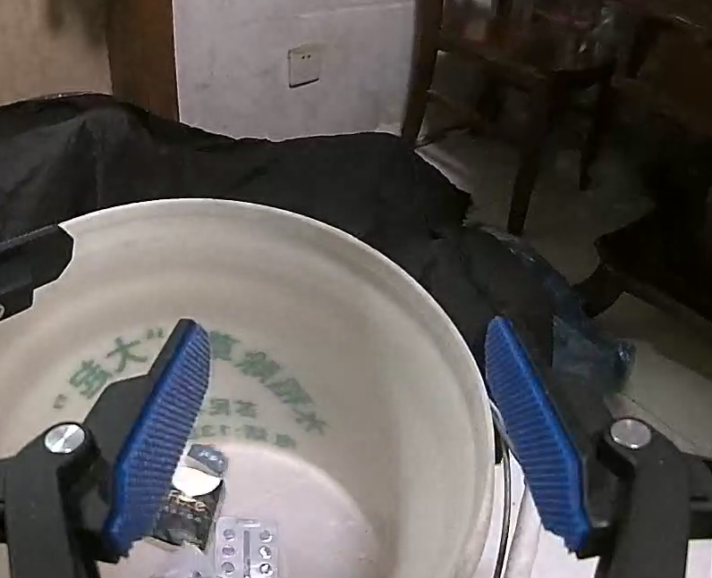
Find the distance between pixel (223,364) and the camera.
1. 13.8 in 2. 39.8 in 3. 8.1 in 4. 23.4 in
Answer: 1. 13.8 in
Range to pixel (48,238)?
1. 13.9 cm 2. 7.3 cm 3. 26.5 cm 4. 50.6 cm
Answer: 1. 13.9 cm
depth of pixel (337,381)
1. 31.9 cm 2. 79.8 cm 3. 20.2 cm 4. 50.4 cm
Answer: 1. 31.9 cm
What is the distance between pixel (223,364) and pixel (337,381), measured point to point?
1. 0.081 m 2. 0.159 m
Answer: 1. 0.081 m
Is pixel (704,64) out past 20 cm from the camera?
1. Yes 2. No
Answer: 1. Yes
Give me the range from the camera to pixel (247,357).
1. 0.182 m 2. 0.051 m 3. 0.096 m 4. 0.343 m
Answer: 4. 0.343 m
